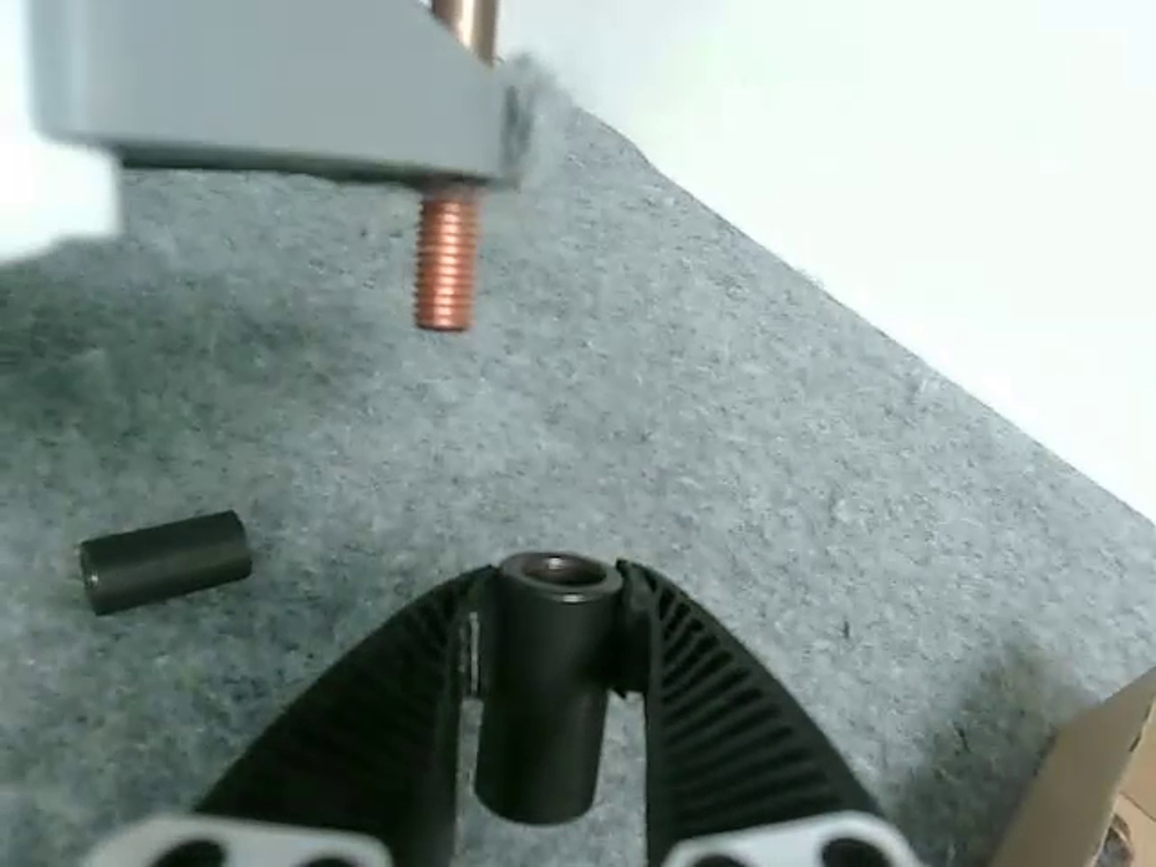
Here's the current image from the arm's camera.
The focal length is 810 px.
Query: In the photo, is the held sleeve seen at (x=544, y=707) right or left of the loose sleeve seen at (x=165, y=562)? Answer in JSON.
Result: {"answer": "right"}
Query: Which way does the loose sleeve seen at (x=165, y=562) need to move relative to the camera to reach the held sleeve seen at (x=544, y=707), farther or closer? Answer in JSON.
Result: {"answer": "closer"}
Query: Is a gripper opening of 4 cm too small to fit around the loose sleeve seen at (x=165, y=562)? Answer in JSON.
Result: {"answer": false}
